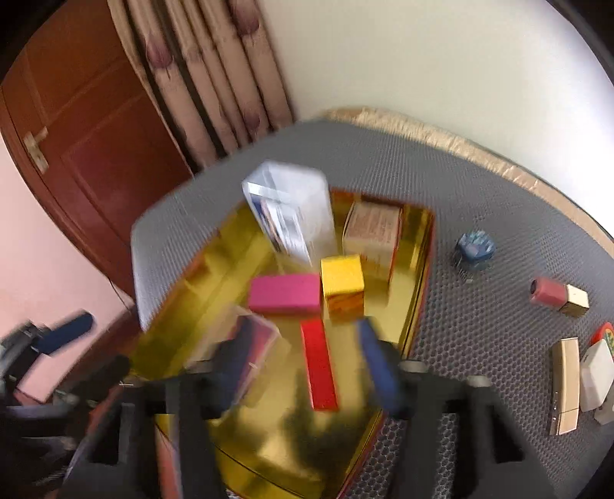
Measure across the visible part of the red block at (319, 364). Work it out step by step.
True size: about 1.6 cm
Edges: (306, 367), (331, 363)
Apparent size = sqrt((331 - 306)^2 + (367 - 363)^2) = 25 px
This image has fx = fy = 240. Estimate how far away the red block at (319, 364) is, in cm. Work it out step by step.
Depth = focal length * true size / apparent size = 240 * 1.6 / 25 = 15.4 cm
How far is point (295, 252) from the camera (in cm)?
21.0
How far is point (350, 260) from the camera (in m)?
0.186
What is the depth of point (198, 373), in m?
0.073
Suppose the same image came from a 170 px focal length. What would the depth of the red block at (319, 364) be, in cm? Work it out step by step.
Depth = focal length * true size / apparent size = 170 * 1.6 / 25 = 10.9 cm
